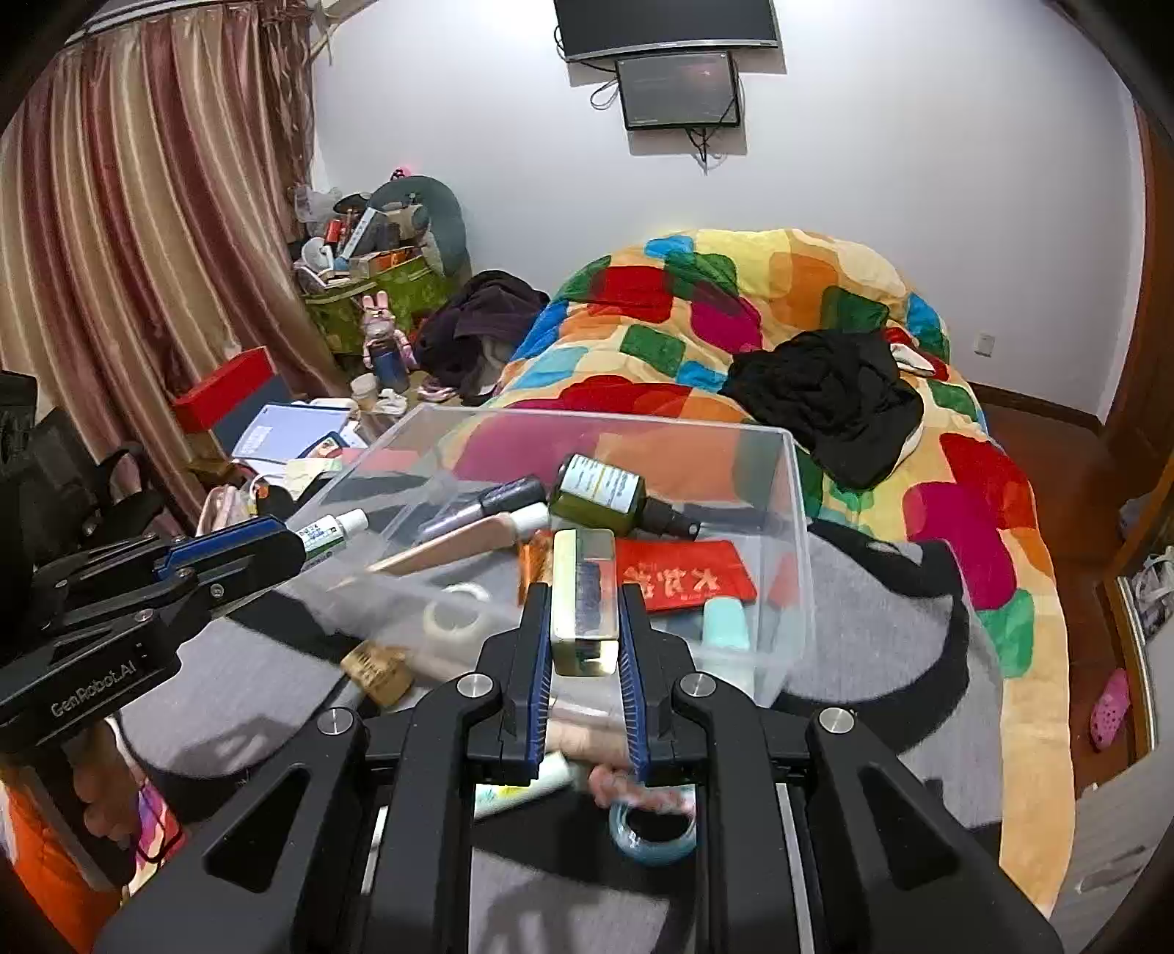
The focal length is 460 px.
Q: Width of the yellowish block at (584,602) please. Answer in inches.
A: 0.7 in
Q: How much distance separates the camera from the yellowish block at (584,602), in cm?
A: 11.3 cm
